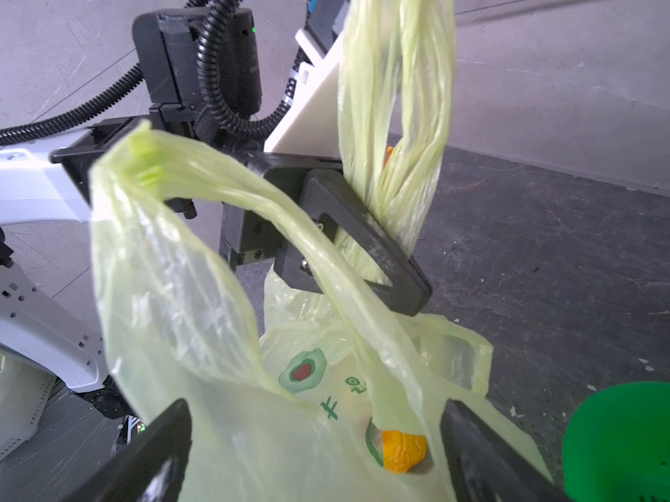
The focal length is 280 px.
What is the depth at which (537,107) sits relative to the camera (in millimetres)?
457

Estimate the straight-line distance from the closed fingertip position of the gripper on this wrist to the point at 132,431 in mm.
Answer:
591

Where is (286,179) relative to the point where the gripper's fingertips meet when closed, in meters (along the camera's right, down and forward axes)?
(-0.020, -0.084, 0.043)

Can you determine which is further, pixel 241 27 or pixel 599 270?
pixel 599 270

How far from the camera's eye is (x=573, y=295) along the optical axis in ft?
1.145

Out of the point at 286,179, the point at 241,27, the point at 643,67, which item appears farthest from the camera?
the point at 643,67

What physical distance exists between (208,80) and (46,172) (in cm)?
13.5

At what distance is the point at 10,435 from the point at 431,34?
970mm

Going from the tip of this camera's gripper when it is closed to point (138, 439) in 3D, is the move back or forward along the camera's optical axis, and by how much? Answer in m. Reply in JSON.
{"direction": "back", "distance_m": 0.024}

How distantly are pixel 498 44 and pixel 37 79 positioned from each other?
772mm

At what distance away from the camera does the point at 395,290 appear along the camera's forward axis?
133 mm

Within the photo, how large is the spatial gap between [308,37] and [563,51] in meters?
0.437

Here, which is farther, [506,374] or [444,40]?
[506,374]

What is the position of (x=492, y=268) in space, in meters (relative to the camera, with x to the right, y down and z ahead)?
(0.223, 0.023, 0.413)

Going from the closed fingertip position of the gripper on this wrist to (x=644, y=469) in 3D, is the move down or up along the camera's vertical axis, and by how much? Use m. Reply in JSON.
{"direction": "down", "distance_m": 0.108}

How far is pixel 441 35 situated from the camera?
0.101m

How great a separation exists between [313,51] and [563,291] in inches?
15.34

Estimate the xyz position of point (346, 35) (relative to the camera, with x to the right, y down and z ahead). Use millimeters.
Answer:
(4, -76, 107)

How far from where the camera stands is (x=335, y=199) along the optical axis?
0.137 metres

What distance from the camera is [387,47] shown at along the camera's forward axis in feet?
0.342

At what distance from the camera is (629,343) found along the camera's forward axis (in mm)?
302

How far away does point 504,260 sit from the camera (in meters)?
0.413

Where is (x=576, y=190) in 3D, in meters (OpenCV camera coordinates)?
(0.354, -0.082, 0.432)

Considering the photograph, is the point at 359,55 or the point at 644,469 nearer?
the point at 359,55

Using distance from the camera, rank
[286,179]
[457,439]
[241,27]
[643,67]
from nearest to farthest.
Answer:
[457,439] < [286,179] < [241,27] < [643,67]

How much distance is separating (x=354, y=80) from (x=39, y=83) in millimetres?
672

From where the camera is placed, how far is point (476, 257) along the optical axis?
0.434 meters
